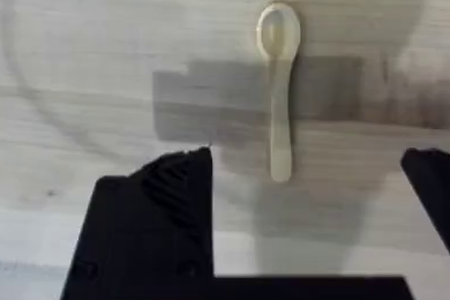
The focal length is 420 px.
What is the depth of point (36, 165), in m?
0.284
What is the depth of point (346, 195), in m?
0.280
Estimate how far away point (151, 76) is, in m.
0.256
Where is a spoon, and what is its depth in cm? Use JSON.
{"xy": [279, 27], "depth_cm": 24.0}
